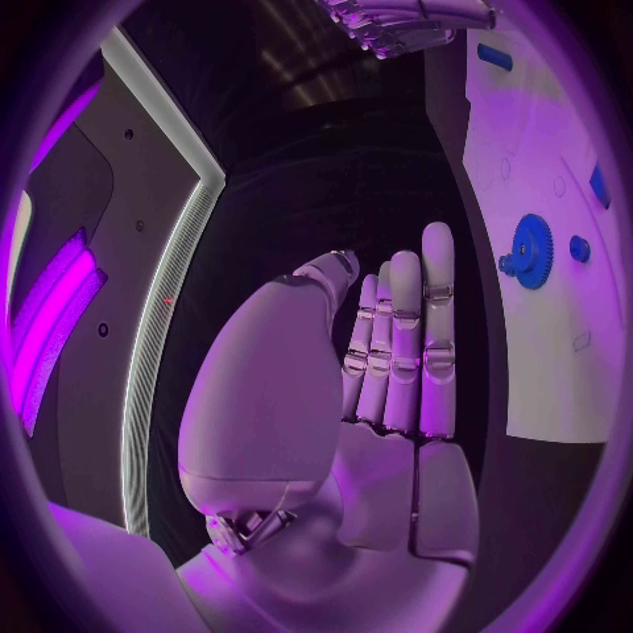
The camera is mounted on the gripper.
Camera distance of the surface at x=375, y=136? No need to be exact. Answer in a sentence. In this image, the depth of the surface at x=375, y=136 is roughly 83 cm.
Camera distance of the surface at x=346, y=191? No need to be exact. Answer in a sentence. In this image, the depth of the surface at x=346, y=191 is roughly 78 cm.
Camera distance of the surface at x=189, y=176? No need to be exact. Answer in a sentence. In this image, the depth of the surface at x=189, y=176 is roughly 113 cm.
Camera distance of the surface at x=232, y=137? No need to be exact. Answer in a sentence. In this image, the depth of the surface at x=232, y=137 is roughly 115 cm.
Camera distance of the surface at x=232, y=264? No need to be exact. Answer in a sentence. In this image, the depth of the surface at x=232, y=264 is roughly 95 cm.
Camera distance of the surface at x=240, y=238? No need to be exact. Answer in a sentence. In this image, the depth of the surface at x=240, y=238 is roughly 99 cm.
Tell me the distance between the surface at x=346, y=191 and the surface at x=375, y=136. No need to be exact. Answer in a sentence. A straight line from the surface at x=346, y=191 to the surface at x=375, y=136 would be 44 cm long.
